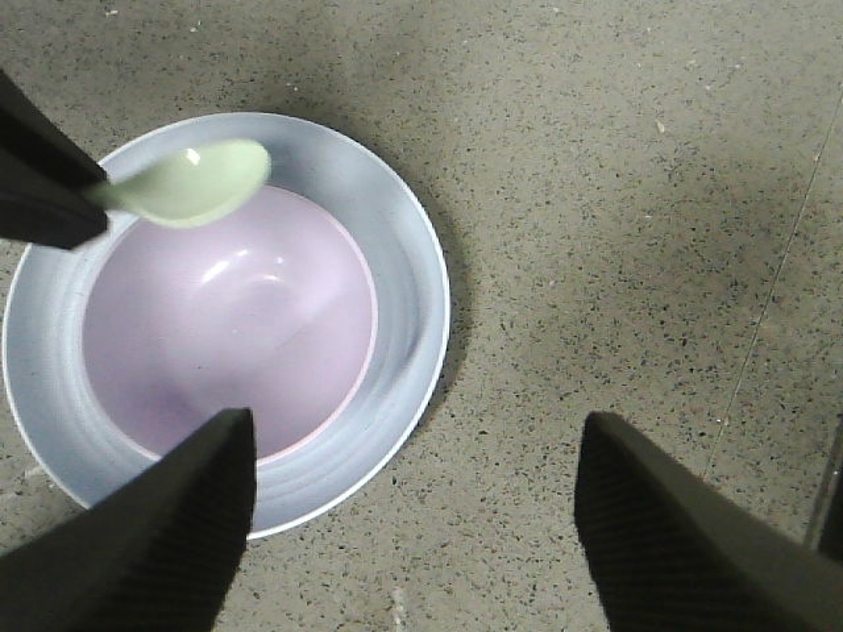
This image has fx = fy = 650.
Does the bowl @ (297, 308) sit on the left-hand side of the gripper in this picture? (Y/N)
Y
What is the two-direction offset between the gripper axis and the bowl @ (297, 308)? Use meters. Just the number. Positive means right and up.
[-0.065, -0.063]
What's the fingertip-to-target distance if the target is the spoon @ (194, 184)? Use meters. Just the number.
0.161
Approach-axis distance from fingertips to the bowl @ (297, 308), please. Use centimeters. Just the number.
22.3
